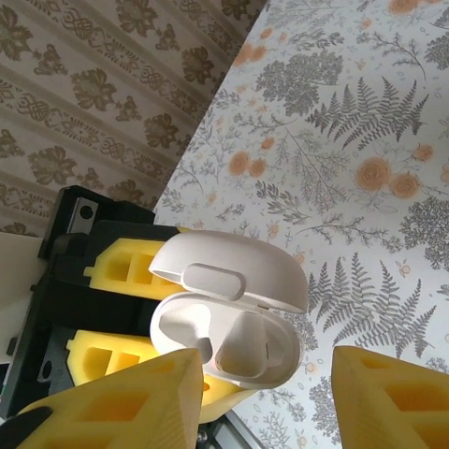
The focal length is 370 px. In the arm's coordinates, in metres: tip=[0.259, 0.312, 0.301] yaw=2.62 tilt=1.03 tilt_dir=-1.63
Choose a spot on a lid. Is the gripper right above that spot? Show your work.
Lid: at (219, 266)
Spot straight below the gripper: (273, 363)
Gap right in the picture ≈ -0.003 m
Gap up in the picture ≈ 0.023 m
Picture right, in the arm's axes = (cos(yaw), sin(yaw)) = (cos(2.62), sin(2.62)) = (-0.867, 0.498)
Picture up, in the arm's axes = (-sin(yaw), cos(yaw)) = (-0.498, -0.867)
Move = gap right × picture right + gap up × picture up = -0.003 × (-0.867, 0.498) + 0.023 × (-0.498, -0.867) = (-0.009, -0.021) m
New position = tip + move = (0.259, 0.312) + (-0.009, -0.021) = (0.250, 0.291) m
Distance to move = √((-0.009)² + (-0.021)²) = 0.023 m
Lined up (within 0.02 m)? 0.023 ≥ 0.02, so no
